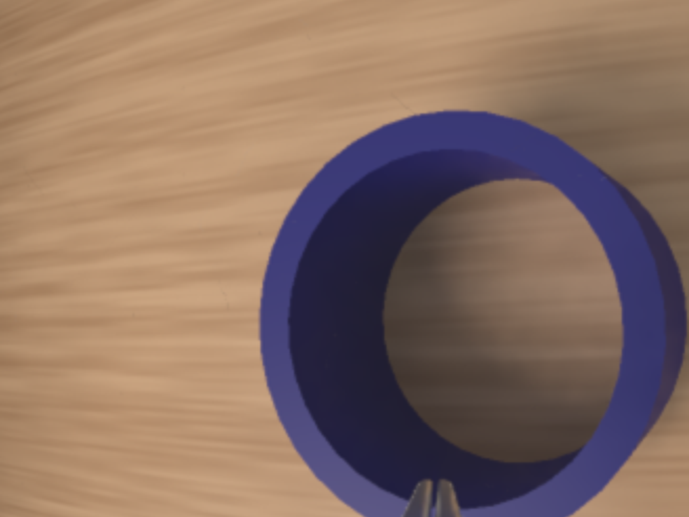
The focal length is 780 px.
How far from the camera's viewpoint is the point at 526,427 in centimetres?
19.9

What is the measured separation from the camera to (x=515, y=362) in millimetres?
201

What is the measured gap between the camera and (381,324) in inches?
8.64

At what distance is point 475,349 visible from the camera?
0.207 m

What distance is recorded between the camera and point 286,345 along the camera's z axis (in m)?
0.179

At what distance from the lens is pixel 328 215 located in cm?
17.7

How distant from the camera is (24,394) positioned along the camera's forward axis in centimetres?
30.3
